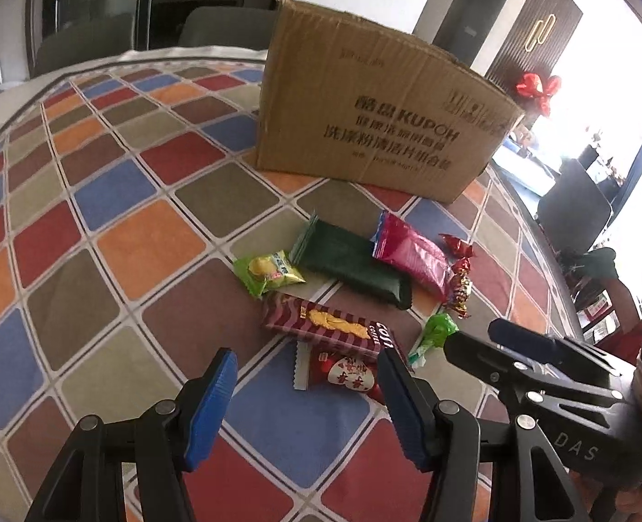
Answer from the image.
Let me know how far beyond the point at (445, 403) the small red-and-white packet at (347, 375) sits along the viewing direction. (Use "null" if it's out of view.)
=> That's about 7.3 cm.
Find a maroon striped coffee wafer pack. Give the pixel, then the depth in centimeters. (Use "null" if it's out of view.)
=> (327, 327), 15.3 cm
